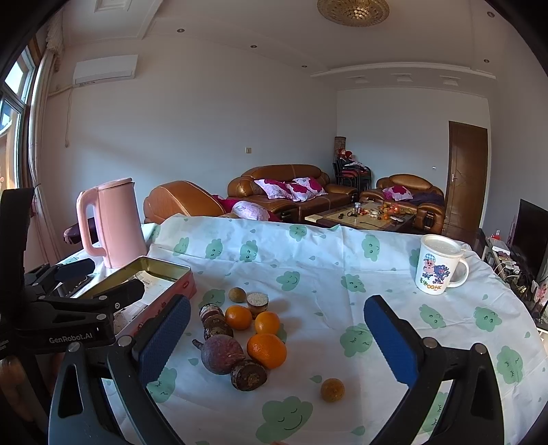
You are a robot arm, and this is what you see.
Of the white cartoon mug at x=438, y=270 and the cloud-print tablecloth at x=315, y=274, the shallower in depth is the white cartoon mug.
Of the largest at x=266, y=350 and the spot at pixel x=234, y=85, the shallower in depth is the largest at x=266, y=350.
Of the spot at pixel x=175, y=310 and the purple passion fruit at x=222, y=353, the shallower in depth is the spot at pixel x=175, y=310.
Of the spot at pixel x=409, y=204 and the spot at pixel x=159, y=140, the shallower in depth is the spot at pixel x=159, y=140.
